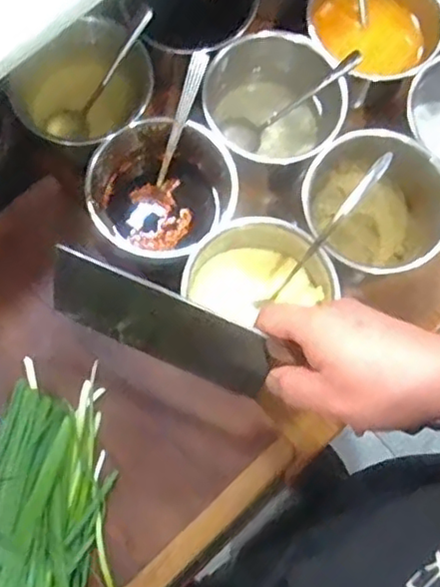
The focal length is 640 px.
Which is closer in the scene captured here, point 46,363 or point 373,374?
point 373,374

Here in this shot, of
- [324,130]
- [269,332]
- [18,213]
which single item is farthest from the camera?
[324,130]

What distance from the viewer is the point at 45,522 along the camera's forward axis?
0.501 metres

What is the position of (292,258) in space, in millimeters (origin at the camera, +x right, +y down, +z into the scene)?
(69, -34, 616)

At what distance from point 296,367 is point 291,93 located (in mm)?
356

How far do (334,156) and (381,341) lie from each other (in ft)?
0.918

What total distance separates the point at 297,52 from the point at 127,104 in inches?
6.91

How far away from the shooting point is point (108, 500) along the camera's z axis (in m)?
0.542

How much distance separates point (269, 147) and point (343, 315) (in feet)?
0.964

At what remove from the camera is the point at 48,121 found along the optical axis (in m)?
0.639

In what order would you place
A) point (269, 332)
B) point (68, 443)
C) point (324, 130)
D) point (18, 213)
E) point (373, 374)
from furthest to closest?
point (324, 130) > point (18, 213) > point (68, 443) > point (269, 332) > point (373, 374)

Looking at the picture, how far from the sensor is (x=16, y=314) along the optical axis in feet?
1.889

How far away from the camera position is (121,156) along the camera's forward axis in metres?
0.608

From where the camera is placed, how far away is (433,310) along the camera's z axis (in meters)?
0.637

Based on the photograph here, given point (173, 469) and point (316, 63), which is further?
point (316, 63)

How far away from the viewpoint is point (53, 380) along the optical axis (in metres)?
0.564

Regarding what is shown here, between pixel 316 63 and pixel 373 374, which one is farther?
pixel 316 63

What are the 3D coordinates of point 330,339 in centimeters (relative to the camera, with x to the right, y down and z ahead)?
(6.9, 2.9, 40.5)

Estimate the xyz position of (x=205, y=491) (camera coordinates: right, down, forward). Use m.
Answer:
(-0.013, 0.172, 0.556)

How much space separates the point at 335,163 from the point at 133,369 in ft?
0.906

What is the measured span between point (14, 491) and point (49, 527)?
0.040 meters

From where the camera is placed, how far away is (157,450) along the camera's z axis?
1.832 feet

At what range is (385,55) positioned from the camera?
68.3cm
